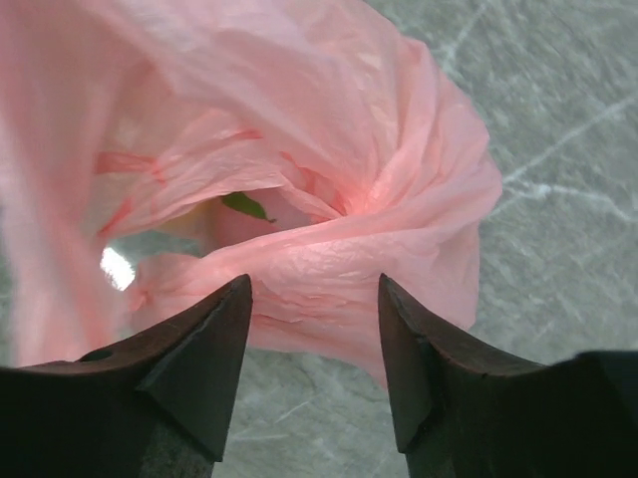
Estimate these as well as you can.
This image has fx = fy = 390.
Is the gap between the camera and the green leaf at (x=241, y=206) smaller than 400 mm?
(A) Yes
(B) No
A

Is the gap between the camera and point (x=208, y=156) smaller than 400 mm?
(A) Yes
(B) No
A

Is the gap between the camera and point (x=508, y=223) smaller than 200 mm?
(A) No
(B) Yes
A

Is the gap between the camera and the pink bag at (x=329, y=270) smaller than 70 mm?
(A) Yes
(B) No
B

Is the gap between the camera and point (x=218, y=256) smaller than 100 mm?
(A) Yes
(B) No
B

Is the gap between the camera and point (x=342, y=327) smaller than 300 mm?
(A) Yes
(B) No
A

